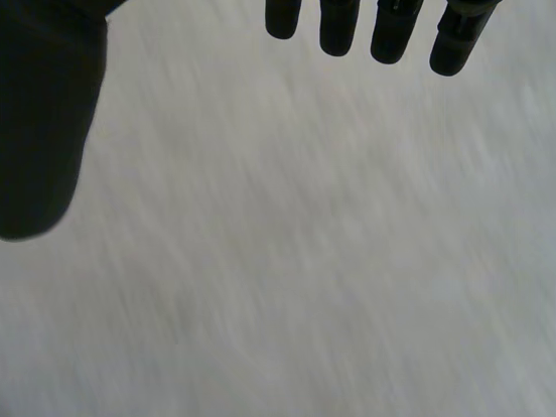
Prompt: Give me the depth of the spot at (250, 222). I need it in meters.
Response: 0.606

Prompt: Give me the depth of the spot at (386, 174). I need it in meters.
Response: 0.667

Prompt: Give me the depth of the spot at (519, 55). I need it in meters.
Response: 0.730

